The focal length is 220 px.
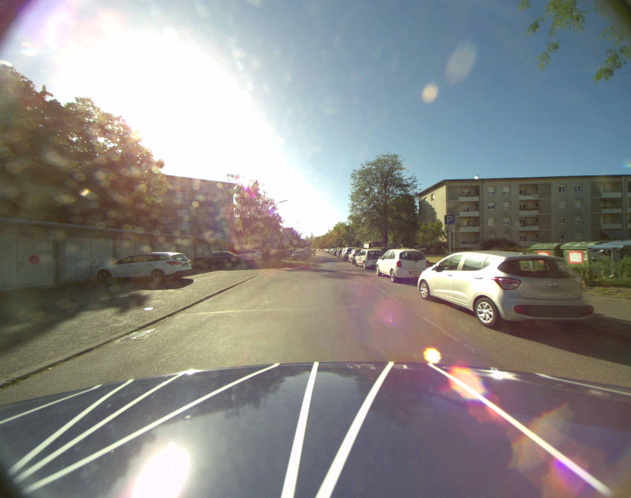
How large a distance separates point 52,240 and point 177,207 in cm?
3806

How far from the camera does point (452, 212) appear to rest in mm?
39489

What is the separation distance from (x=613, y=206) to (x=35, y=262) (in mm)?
72588

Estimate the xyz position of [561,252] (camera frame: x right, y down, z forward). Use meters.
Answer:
(11.83, 0.04, 10.72)

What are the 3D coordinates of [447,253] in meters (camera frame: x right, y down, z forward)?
(18.94, 0.32, 32.05)

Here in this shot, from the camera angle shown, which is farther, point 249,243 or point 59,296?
point 249,243

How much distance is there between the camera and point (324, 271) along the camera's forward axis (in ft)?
50.9

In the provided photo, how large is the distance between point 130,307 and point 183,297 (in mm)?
1659

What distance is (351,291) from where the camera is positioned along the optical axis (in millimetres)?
8626

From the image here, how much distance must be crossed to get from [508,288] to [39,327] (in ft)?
32.3

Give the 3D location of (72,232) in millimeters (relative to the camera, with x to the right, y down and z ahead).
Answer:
(-11913, -913, 10794)

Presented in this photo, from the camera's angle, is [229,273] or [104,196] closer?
[229,273]

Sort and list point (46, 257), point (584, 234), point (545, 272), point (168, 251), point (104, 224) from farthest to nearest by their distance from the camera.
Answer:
point (584, 234) → point (104, 224) → point (168, 251) → point (46, 257) → point (545, 272)

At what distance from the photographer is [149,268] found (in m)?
11.1

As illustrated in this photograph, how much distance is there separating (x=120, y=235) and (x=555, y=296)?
18.6 m

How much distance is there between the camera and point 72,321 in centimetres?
552

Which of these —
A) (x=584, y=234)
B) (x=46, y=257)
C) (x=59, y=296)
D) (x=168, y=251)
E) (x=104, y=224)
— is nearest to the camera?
(x=59, y=296)

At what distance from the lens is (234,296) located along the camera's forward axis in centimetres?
847

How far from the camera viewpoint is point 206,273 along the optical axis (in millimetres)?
16327

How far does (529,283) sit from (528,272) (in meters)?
0.20

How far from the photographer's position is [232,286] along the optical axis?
10.7 m

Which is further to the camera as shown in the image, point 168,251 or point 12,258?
point 168,251

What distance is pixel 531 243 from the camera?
129ft
